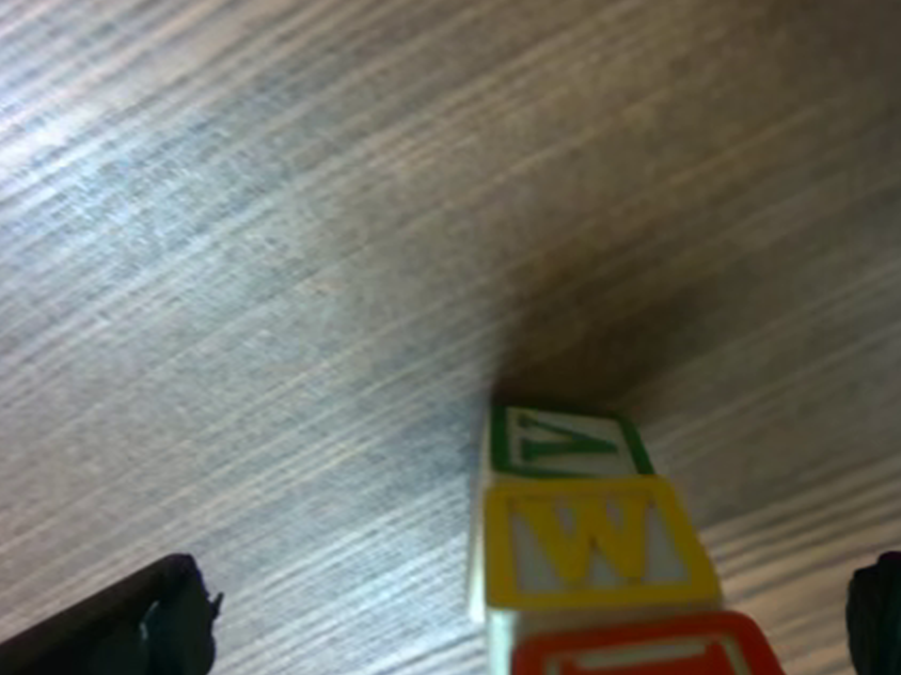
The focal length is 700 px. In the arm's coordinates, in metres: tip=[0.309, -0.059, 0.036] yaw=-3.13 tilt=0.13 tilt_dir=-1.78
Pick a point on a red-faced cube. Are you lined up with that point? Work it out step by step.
Red-faced cube: pixel (677, 673)
Going straight down, the gripper lands at: (532, 592)
Error right in the picture ≈ 0.017 m
Error up in the picture ≈ 0.003 m
Picture right, in the arm's axes = (cos(yaw), sin(yaw)) = (cos(-3.13), sin(-3.13)) = (-1.000, -0.012)
Picture up, in the arm's axes = (-sin(yaw), cos(yaw)) = (0.012, -1.000)
Move = error right * picture right + error up * picture up = 0.017 * (-1.000, -0.012) + 0.003 * (0.012, -1.000) = (-0.017, -0.003) m
Target = tip + move = (0.309, -0.059) + (-0.017, -0.003) = (0.292, -0.062) m
Distance to move = sqrt((-0.017)^2 + (-0.003)^2) = 0.017 m
Lined up (within 0.02 m)? 0.017 < 0.02, so yes
